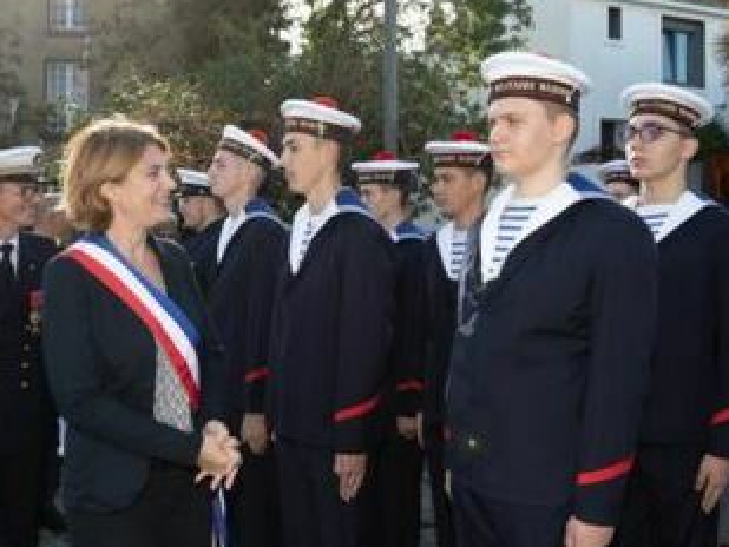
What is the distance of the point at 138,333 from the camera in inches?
125

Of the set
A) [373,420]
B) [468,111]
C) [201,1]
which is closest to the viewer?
[373,420]

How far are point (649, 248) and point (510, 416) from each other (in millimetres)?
640

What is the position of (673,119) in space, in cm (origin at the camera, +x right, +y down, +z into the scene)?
(126, -63, 416)

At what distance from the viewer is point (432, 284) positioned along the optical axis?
5.43 m

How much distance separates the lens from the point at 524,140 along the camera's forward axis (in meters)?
3.16

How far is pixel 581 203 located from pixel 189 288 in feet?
4.41

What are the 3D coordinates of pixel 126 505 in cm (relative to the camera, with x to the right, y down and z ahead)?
(-72, 70, 308)

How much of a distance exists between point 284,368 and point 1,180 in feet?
5.22

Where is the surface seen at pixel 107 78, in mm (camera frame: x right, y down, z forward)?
(-6417, -4860, 25274)

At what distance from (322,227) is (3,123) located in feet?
92.7

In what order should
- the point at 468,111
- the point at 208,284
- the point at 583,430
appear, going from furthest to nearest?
1. the point at 468,111
2. the point at 208,284
3. the point at 583,430

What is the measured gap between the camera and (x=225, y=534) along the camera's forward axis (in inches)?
150

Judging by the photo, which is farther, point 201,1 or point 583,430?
point 201,1

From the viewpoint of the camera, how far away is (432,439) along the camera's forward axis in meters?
5.51

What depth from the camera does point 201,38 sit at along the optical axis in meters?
22.9

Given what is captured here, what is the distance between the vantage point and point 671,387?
152 inches

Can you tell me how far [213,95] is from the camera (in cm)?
1575

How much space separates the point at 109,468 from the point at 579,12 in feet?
101

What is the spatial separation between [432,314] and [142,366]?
2441mm

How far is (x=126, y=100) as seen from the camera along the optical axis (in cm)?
1463

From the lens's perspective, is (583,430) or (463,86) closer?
(583,430)
